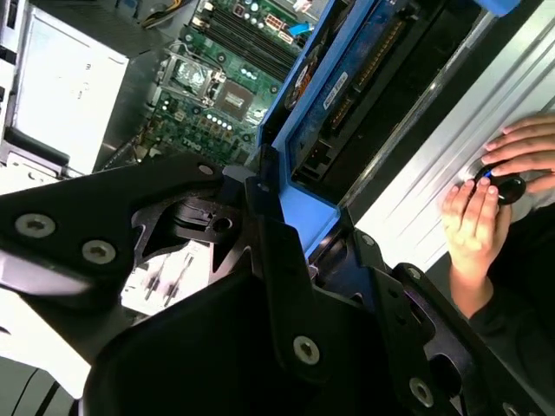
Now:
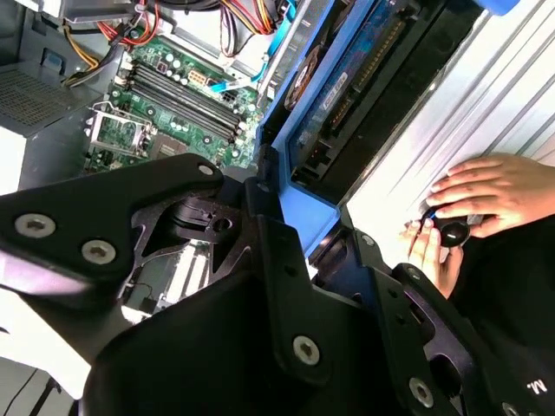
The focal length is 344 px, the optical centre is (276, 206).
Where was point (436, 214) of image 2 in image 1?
[492, 172]
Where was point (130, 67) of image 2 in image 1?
[210, 7]
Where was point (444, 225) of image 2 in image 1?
[501, 183]
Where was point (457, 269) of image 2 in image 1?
[506, 228]
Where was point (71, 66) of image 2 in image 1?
[146, 7]
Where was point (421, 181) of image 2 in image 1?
[476, 140]
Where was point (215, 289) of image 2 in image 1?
on the gripper
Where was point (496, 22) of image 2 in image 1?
out of view
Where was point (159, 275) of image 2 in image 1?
hidden
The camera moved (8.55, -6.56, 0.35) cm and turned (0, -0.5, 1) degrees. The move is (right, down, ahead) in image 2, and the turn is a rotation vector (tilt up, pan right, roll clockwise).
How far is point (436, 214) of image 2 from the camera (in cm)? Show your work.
Same point in image 1: (492, 172)
Lens distortion: small
Corrected for the turn = (492, 172) rotated by (0, 0.5, -1) degrees = (496, 168)
Shift in x = 496 − 436 = 60 px
Pixels from centre = 496 − 276 = 220 px
Depth = (focal length × move right − pixels from centre × move ahead) ÷ shift = (344 × 8.55 − 220 × 0.35) ÷ 60 = (2941.2 − 77) ÷ 60 = 2864.2 ÷ 60 = 47.7 cm
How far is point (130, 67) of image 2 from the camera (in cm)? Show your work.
Same point in image 1: (210, 7)
Lens distortion: small
Corrected for the turn = (210, 7) rotated by (0, 0.5, -1) degrees = (210, 8)
Shift in x = 210 − 130 = 80 px
Pixels from centre = 210 − 276 = -66 px
Depth = (focal length × move right − pixels from centre × move ahead) ÷ shift = (344 × 8.55 − (-66) × 0.35) ÷ 80 = (2941.2 − (-23.1)) ÷ 80 = 2964.3 ÷ 80 = 37.1 cm
